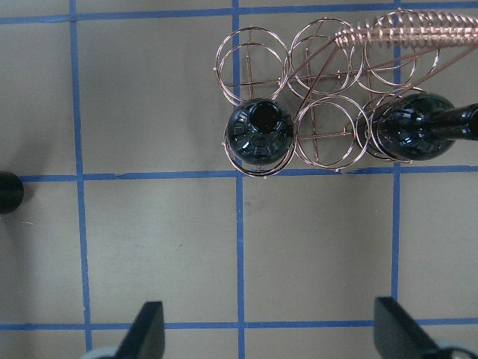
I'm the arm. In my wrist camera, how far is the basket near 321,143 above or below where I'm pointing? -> Up 7.9cm.
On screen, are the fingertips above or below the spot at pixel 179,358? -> Above.
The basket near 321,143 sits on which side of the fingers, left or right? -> Right.
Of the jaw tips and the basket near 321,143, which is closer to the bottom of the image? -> The jaw tips.
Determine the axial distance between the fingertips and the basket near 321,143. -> 36.9cm.
